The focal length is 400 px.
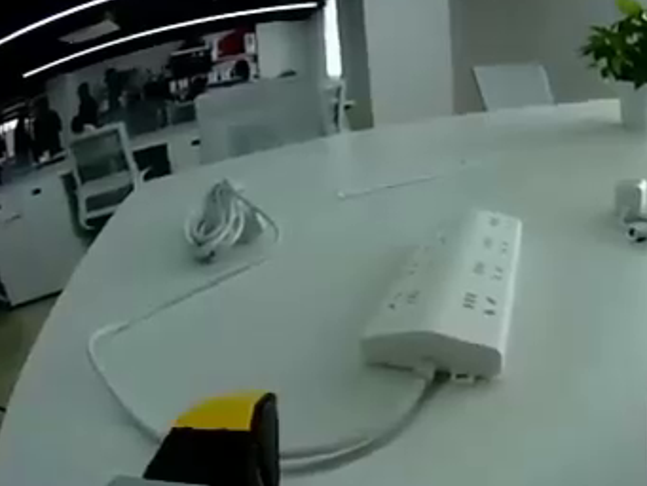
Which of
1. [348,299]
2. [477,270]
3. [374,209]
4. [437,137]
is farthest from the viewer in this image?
[437,137]

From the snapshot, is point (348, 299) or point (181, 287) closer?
point (348, 299)

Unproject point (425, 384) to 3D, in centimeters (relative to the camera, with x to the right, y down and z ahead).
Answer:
(5.8, 8.7, 23.0)

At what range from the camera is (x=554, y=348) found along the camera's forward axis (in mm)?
226

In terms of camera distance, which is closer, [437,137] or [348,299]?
[348,299]

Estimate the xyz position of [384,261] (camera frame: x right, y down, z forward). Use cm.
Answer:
(6.0, 1.8, 39.4)

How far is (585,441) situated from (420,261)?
0.197 m

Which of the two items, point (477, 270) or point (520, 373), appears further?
point (477, 270)

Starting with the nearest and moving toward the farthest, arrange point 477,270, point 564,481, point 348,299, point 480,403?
point 564,481
point 480,403
point 477,270
point 348,299

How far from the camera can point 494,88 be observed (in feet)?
4.765

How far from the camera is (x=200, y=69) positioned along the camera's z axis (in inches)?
180.99

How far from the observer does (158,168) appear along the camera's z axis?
2.333 meters

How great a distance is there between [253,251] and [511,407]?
1.121 ft

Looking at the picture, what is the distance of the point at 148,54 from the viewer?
14.291 feet

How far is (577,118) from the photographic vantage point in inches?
37.67

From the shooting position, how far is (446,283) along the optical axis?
27.4cm

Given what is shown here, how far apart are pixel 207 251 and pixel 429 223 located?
264 millimetres

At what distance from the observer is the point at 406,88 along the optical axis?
2843mm

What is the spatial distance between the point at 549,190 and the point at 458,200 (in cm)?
12.9

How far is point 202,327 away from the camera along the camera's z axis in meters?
0.345

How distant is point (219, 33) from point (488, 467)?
5.313m

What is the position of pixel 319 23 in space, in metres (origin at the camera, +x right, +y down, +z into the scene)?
(-0.217, -2.799, 4.721)

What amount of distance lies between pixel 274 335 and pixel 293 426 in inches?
3.92
